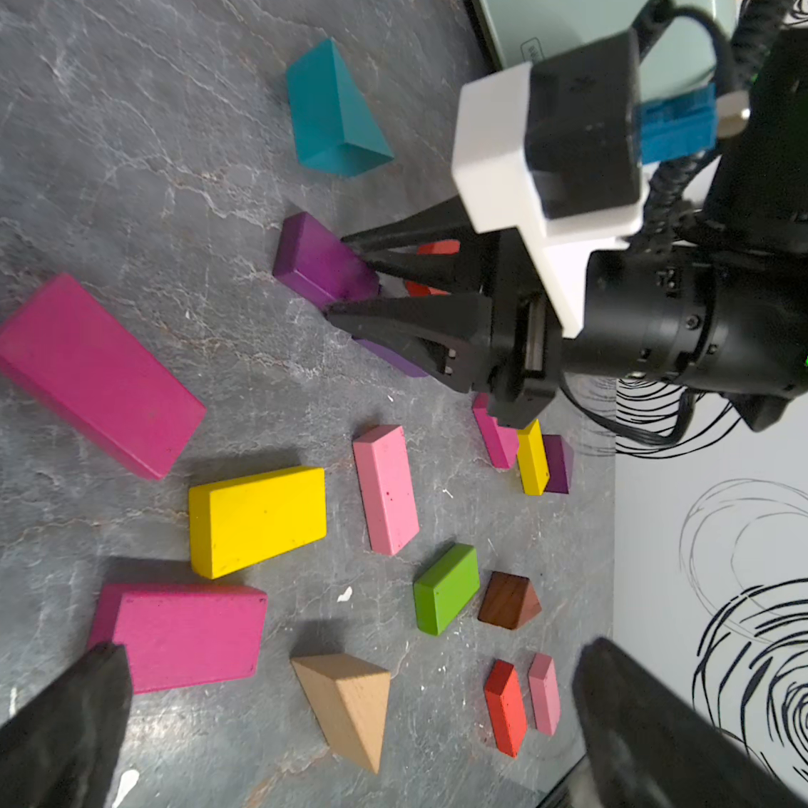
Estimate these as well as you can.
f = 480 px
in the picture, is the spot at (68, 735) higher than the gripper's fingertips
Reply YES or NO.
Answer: NO
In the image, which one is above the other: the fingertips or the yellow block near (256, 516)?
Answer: the yellow block near (256, 516)
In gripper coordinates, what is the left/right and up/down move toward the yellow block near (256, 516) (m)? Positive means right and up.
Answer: (-0.036, -0.037)
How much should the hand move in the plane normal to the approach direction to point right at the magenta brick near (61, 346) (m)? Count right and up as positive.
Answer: (-0.080, 0.037)
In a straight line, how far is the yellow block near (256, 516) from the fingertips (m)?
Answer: 0.098
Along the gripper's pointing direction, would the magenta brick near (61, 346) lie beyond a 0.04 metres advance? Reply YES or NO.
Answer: YES
